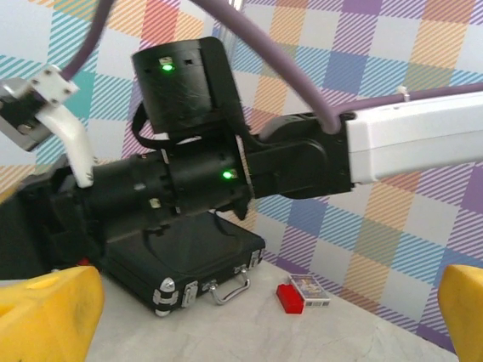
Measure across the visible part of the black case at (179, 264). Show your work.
True size: about 29.7 cm
Edges: (121, 284), (261, 238)
Apparent size = sqrt((261 - 121)^2 + (284 - 238)^2) = 147 px
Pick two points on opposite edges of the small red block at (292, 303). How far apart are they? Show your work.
True size: about 6.5 cm
Edges: (282, 284), (298, 314)
Apparent size = sqrt((298 - 282)^2 + (314 - 284)^2) = 34 px
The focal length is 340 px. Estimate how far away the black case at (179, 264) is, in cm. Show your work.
Distance = focal length * true size / apparent size = 340 * 29.7 / 147 = 68.7 cm
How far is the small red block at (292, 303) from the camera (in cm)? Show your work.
Distance = focal length * true size / apparent size = 340 * 6.5 / 34 = 65.0 cm
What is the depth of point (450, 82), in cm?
66.8
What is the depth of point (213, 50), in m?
0.232
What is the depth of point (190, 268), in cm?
56.0
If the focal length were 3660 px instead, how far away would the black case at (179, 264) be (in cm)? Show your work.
Distance = focal length * true size / apparent size = 3660 * 29.7 / 147 = 739.5 cm
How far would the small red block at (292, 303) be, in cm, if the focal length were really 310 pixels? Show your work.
Distance = focal length * true size / apparent size = 310 * 6.5 / 34 = 59.3 cm
